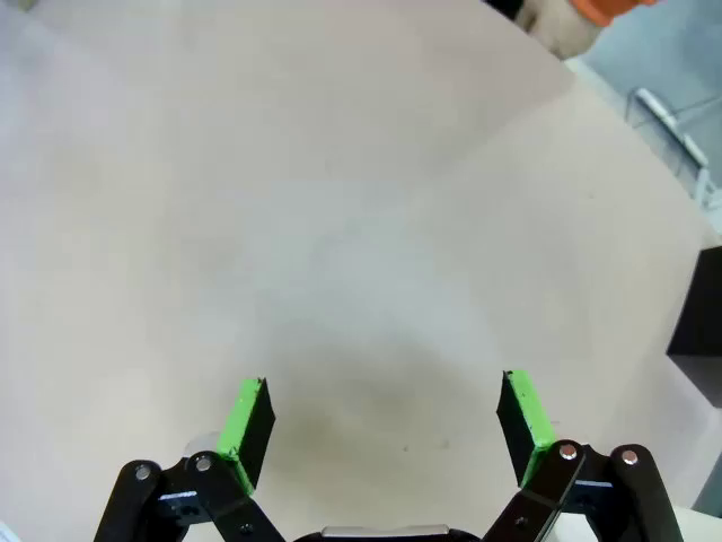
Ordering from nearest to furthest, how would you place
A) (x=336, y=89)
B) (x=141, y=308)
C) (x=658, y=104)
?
(x=141, y=308) < (x=336, y=89) < (x=658, y=104)

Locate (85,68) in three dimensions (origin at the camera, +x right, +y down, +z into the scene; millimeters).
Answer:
(-215, -166, 238)

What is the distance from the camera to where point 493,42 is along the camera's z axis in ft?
0.912

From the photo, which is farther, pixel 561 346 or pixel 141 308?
pixel 561 346

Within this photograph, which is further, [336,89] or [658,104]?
[658,104]

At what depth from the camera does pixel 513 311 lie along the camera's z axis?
26.0 centimetres

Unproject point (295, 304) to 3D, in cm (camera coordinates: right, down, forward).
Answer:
(-3.9, 1.4, 24.4)

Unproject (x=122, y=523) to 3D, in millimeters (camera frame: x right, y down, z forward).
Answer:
(-52, 52, 67)

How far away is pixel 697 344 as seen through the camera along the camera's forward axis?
0.816 feet

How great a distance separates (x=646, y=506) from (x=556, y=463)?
26 mm

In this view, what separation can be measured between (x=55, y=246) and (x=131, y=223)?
2.49 inches

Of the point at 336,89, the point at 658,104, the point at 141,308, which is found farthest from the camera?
the point at 658,104

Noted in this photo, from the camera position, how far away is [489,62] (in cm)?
27.5

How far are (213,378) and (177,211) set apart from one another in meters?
0.106

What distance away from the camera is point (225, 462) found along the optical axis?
0.091 meters

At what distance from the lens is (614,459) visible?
81mm

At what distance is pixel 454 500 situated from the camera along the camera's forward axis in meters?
0.244

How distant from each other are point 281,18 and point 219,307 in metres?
0.214

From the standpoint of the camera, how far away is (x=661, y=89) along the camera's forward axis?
137.7 cm

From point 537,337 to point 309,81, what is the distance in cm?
23.3

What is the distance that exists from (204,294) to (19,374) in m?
0.161

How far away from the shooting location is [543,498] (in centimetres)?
7.3
